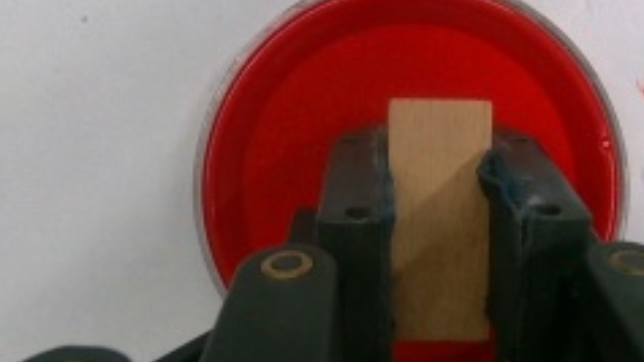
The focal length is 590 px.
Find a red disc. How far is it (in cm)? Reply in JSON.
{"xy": [398, 36], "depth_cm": 10.7}
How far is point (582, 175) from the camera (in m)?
0.106
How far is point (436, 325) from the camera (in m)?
0.100
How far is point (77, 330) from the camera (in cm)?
12.5
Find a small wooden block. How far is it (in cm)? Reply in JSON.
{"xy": [436, 126], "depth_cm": 9.4}
